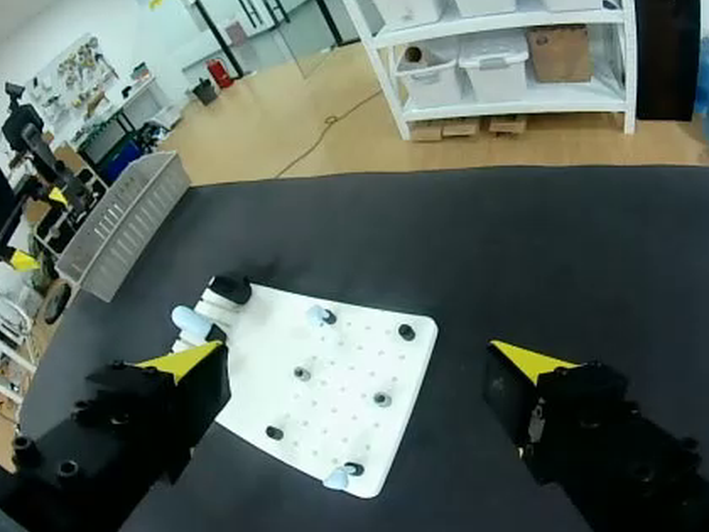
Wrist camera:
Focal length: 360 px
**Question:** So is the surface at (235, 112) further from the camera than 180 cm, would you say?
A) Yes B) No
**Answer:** A) Yes

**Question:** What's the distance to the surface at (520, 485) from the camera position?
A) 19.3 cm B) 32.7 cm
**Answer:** A) 19.3 cm

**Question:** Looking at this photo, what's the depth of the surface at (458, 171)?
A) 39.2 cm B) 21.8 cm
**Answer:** A) 39.2 cm

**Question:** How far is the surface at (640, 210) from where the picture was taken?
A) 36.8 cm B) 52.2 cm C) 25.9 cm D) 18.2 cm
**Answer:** C) 25.9 cm

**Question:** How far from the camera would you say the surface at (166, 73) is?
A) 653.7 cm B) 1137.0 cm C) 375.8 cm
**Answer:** C) 375.8 cm

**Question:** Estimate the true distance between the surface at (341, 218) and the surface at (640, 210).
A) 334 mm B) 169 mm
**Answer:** A) 334 mm

